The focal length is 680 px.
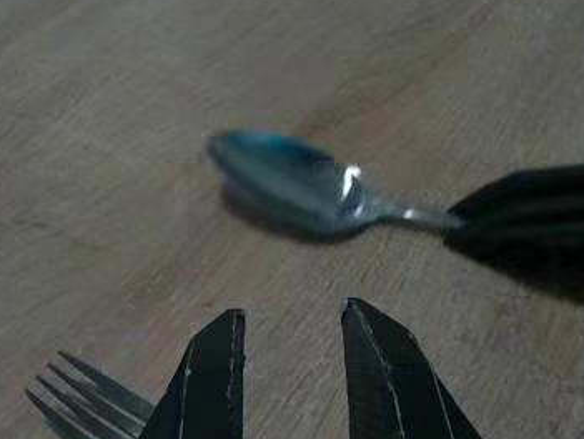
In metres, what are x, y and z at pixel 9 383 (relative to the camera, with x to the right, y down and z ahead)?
(-0.089, 0.052, 0.205)

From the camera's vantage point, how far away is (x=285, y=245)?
25.1 centimetres

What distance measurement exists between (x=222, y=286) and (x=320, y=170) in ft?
0.214

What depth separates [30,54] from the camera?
1.102 feet

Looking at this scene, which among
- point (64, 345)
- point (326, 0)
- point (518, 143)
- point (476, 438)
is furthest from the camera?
point (326, 0)

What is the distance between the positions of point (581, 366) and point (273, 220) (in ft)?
0.379

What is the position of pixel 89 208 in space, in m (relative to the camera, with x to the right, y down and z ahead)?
(-0.080, -0.004, 0.260)

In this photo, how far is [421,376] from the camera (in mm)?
85

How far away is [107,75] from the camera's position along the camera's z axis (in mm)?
323

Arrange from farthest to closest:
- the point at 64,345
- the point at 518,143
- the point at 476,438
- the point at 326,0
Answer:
the point at 326,0 → the point at 518,143 → the point at 64,345 → the point at 476,438

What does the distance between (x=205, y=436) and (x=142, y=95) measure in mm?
259

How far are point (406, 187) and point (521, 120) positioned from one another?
72 millimetres

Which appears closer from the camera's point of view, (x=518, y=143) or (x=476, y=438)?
(x=476, y=438)

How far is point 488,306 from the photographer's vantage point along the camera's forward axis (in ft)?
0.777

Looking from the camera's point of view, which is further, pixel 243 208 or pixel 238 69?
pixel 238 69

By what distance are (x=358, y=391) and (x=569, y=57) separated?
0.300 metres

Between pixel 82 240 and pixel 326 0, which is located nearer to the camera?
pixel 82 240

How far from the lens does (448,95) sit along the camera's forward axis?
31.9 cm

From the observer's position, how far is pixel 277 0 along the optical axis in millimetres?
376

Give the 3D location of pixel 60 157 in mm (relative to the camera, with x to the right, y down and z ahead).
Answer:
(-98, -27, 281)

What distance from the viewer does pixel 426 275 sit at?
0.245 m

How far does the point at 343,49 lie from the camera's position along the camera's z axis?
343 mm

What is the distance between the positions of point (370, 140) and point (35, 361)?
6.41 inches
